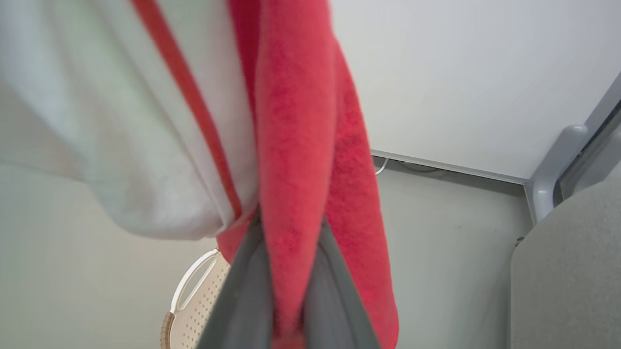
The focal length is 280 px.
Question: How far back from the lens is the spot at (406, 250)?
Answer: 25.3 in

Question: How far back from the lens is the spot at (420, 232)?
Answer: 26.4 in

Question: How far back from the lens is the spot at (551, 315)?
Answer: 13.0 in

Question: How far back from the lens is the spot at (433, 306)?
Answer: 21.9 in

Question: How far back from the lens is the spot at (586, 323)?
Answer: 10.9 in

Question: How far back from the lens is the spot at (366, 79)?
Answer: 24.5 in

